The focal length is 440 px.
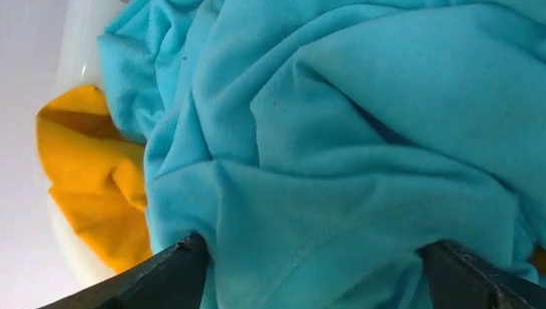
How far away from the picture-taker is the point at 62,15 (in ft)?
0.70

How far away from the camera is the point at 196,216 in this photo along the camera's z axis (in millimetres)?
144

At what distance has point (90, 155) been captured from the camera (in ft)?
0.66

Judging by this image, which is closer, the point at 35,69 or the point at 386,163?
the point at 386,163

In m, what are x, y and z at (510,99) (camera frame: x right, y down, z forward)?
(0.059, -0.014, 0.105)

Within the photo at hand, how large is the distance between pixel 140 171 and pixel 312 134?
4.27 inches

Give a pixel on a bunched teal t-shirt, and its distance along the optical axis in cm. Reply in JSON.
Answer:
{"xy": [410, 97], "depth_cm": 11.5}

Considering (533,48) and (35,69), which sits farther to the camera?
(35,69)

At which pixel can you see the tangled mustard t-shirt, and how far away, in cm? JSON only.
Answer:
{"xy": [88, 177], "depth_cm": 20.6}

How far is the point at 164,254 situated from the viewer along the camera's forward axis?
124 mm

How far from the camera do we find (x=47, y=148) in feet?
0.66

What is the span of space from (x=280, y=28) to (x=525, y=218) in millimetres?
89

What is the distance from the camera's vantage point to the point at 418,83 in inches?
4.47

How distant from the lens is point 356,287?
12.6cm

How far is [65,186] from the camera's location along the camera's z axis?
0.21 meters

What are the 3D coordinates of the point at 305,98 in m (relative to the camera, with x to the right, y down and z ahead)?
(0.010, -0.016, 0.126)

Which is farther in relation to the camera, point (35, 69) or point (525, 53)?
point (35, 69)

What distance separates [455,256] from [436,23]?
6.2 centimetres

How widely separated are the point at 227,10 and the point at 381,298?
101 mm
